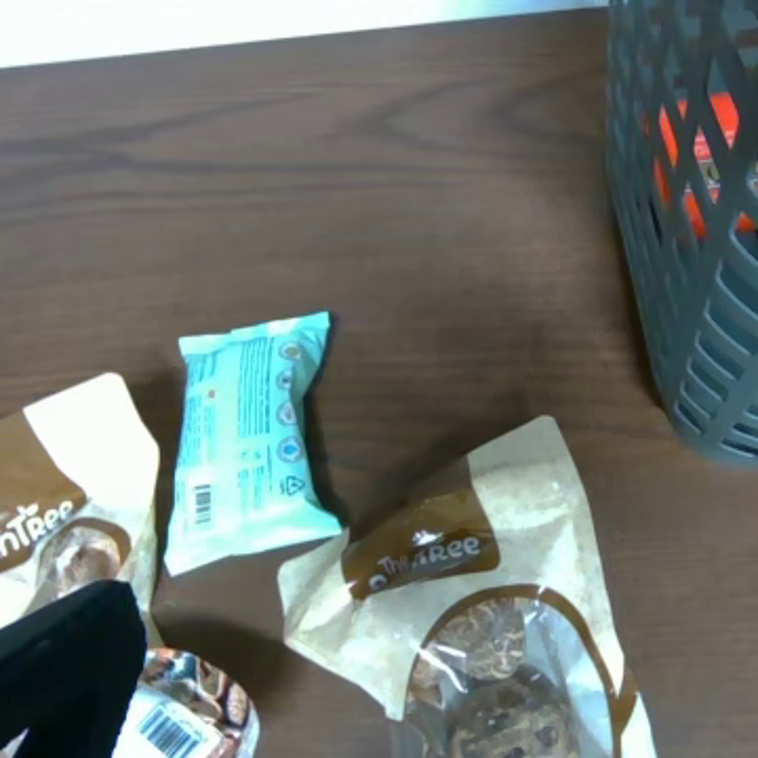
> In this photo, is the gripper on the left or the right side of the teal packet?
A: right
B: left
A: right
> With respect to the teal packet, is the tan PanTree pouch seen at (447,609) on the right or the left as seen in the photo?
A: right
B: left
A: right
> If the gripper were moved 10 cm forward, would its fingertips pass beyond the tan PanTree pouch?
A: No
B: Yes
A: No
